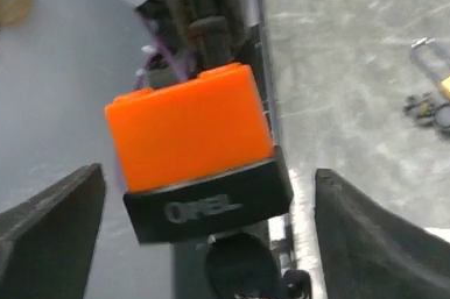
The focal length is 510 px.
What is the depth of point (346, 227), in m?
0.10
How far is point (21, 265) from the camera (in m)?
0.08
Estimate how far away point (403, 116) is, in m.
0.47
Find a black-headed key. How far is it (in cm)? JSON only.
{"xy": [241, 265], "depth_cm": 15.0}
